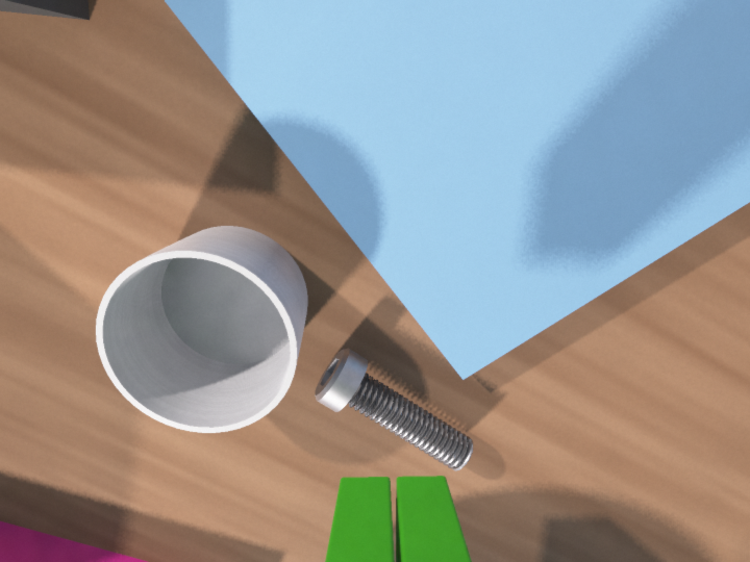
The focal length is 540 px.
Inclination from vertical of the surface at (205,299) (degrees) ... 90
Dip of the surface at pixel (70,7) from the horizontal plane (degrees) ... 90
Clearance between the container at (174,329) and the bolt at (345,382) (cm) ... 0.8
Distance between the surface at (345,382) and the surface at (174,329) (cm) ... 3.8
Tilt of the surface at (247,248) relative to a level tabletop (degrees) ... 86
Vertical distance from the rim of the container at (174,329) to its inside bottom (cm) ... 2.1
